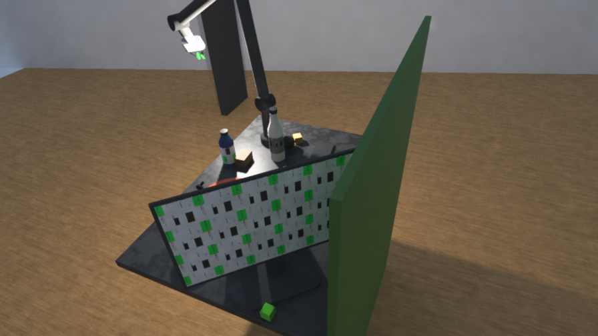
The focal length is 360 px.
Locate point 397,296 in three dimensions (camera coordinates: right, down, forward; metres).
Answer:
(0.532, 0.694, 1.938)

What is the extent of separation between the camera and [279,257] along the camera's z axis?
100.1 centimetres

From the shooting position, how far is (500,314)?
183.6 centimetres

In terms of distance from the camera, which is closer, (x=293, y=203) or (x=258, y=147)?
(x=293, y=203)

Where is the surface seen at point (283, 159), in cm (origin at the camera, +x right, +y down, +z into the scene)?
(-6.5, -3.7, 148.3)

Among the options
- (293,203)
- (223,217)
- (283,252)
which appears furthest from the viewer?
(283,252)

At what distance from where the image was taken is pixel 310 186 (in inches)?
34.63

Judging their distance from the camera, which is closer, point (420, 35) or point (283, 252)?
point (283, 252)

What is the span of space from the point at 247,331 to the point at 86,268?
1.103m

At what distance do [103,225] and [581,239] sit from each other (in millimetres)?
3055

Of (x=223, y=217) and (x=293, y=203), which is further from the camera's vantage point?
(x=293, y=203)

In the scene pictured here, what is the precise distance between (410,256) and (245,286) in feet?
4.583

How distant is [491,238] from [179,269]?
2002 millimetres

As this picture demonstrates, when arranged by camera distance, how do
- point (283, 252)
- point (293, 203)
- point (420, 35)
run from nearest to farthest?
point (293, 203) < point (283, 252) < point (420, 35)

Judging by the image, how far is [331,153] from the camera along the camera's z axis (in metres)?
1.499

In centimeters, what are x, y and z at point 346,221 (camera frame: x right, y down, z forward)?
(8.0, 9.1, 60.9)

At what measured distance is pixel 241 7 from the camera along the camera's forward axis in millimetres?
1263

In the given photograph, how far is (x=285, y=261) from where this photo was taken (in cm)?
107.9

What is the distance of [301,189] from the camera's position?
2.872ft

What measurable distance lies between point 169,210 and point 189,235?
9.2 cm

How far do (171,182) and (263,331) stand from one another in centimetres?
143.0

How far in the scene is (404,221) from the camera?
235.1cm

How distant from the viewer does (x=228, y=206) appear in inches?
32.35
